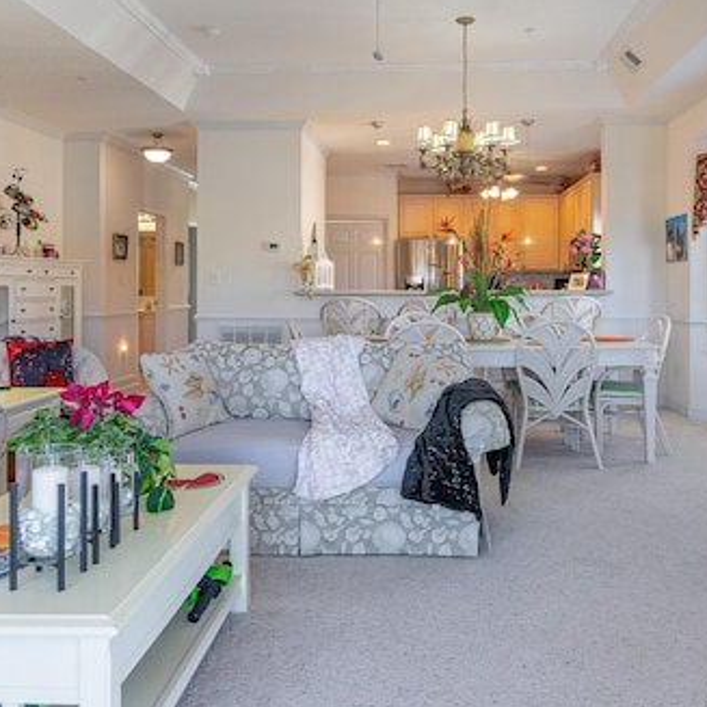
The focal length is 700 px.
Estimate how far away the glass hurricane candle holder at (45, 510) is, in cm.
165.0
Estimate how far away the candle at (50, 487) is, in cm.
167.3
